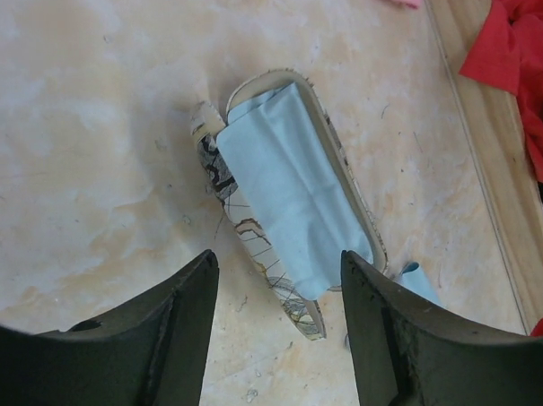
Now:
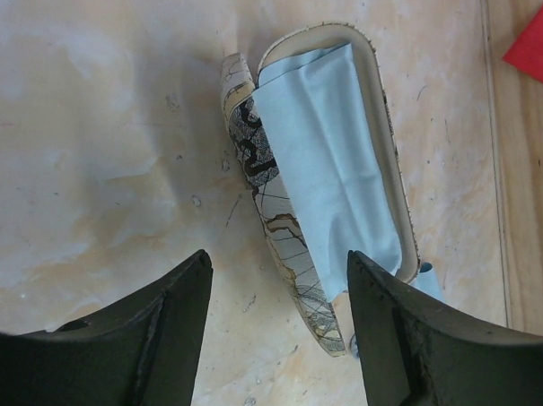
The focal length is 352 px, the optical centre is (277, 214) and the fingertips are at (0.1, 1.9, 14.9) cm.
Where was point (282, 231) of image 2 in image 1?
[248, 233]
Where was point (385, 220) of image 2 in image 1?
[351, 222]
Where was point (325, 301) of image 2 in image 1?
[294, 289]
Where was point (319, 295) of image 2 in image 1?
[288, 284]
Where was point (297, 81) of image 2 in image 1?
[259, 116]
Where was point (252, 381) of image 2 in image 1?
[252, 374]
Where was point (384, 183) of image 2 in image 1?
[344, 190]
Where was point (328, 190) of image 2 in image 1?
[300, 201]
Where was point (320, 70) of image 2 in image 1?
[275, 106]
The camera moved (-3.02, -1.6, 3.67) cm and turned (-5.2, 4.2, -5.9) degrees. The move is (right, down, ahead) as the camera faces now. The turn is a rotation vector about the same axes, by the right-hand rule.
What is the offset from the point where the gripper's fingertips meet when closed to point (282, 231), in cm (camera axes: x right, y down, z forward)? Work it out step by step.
Match in image 1: (248, 233)
Lens distortion: small
Corrected for the turn = (248, 233) rotated by (5.2, -4.2, 5.9) degrees = (222, 197)
Parallax in x = 222 - 282 = -60 px
Pixels from centre = 222 - 277 = -55 px
Depth = (focal length * move right - pixels from centre * move ahead) / parallax = (352 * (-3.02) - (-55) * 3.67) / (-60) = (-1063.04 - (-201.85)) / (-60) = -861.19 / (-60) = 14.4 cm
Right of the camera = (x - centre x) * depth / focal length = (282 - 277) * 14.4 / 352 = 0.2 cm
Down from the camera = (y - centre y) * depth / focal length = (231 - 214) * 14.4 / 352 = 0.7 cm
From the fingertips = (right, down, depth) - fingertips = (0.2, 0.7, 14.4) - (0.1, 1.9, 14.9) = (0.1, -1.2, -0.5) cm
Is that point where the fingertips would close? maybe
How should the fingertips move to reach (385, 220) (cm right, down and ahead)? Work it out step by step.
Match in image 1: (351, 222)
Lens distortion: small
Corrected for the turn = (351, 222) rotated by (5.2, -4.2, 5.9) degrees = (325, 196)
Parallax in x = 325 - 385 = -60 px
Pixels from centre = 325 - 277 = 48 px
Depth = (focal length * move right - pixels from centre * move ahead) / parallax = (352 * (-3.02) - 48 * 3.67) / (-60) = (-1063.04 - 176.16) / (-60) = -1239.2 / (-60) = 20.7 cm
Right of the camera = (x - centre x) * depth / focal length = (385 - 277) * 20.7 / 352 = 6.4 cm
Down from the camera = (y - centre y) * depth / focal length = (220 - 214) * 20.7 / 352 = 0.4 cm
From the fingertips = (right, down, depth) - fingertips = (6.4, 0.4, 20.7) - (0.1, 1.9, 14.9) = (6.3, -1.5, 5.8) cm
Is that point where the fingertips would close? no
